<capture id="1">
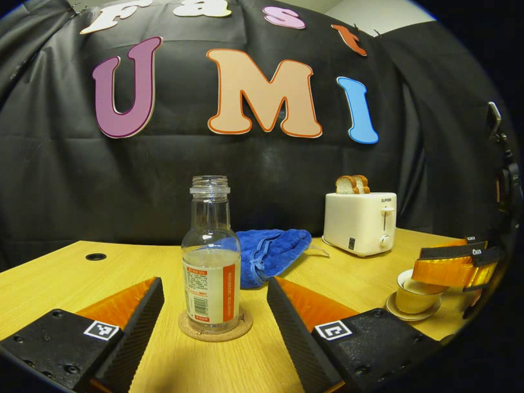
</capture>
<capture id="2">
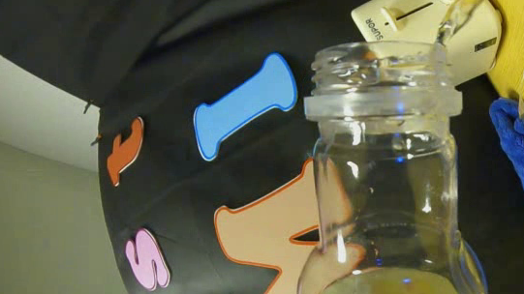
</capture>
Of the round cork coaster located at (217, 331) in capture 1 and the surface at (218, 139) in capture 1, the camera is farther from the surface at (218, 139) in capture 1.
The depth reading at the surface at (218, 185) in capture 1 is 0.178 m.
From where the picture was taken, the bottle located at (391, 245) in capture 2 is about 0.076 m away.
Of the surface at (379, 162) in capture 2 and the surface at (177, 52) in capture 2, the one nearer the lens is the surface at (379, 162) in capture 2.
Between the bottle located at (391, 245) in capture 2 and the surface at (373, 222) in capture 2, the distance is 0.009 m.
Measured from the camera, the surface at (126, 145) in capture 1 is 0.417 m away.
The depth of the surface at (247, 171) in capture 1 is 0.515 m.
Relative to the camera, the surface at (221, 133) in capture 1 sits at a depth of 0.476 m.
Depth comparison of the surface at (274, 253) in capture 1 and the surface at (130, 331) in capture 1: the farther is the surface at (274, 253) in capture 1.
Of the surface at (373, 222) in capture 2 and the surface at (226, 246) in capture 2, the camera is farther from the surface at (226, 246) in capture 2.
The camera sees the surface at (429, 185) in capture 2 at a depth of 0.073 m.
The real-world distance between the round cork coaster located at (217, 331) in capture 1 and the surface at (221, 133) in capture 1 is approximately 0.461 m.
